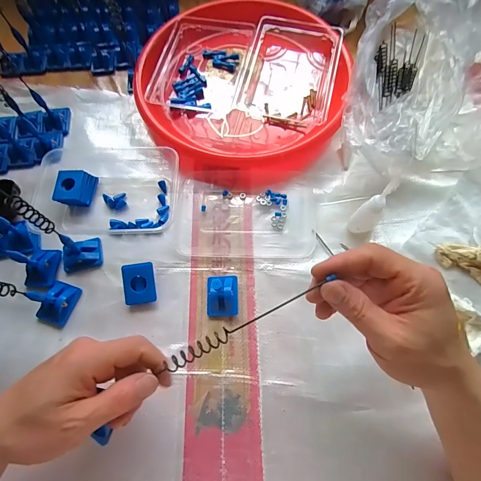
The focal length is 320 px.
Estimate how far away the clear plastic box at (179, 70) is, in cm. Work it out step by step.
Edges: (216, 20), (184, 109)
Actual span ≈ 13.8 cm
Apparent span = √((216 − 184)² + (109 − 20)²) = 95 px
Depth = focal length × actual span / apparent span = 320 × 13.8 / 95 = 46.5 cm
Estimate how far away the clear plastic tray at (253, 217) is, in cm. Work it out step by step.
Edges: (175, 223), (315, 226)
Actual span ≈ 17.5 cm
Apparent span = √((315 − 175)² + (226 − 223)²) = 140 px
Depth = focal length × actual span / apparent span = 320 × 17.5 / 140 = 40.0 cm
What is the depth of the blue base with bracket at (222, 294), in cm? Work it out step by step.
Edges: (222, 276), (222, 317)
Actual span ≈ 4.6 cm
Apparent span = 317 − 276 = 41 px
Depth = focal length × actual span / apparent span = 320 × 4.6 / 41 = 35.9 cm
